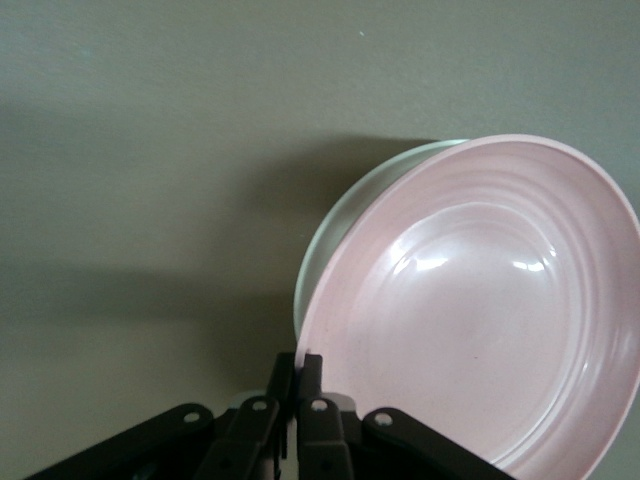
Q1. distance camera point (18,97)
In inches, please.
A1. Roughly 7.4 in.

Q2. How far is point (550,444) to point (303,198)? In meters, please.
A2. Somewhere around 0.183 m.

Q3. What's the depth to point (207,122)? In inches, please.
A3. 8.1 in, roughly.

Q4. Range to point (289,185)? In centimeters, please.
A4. Approximately 22.5 cm.

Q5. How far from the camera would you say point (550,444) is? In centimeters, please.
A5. Roughly 19.4 cm from the viewpoint.

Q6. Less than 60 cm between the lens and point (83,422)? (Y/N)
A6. Y

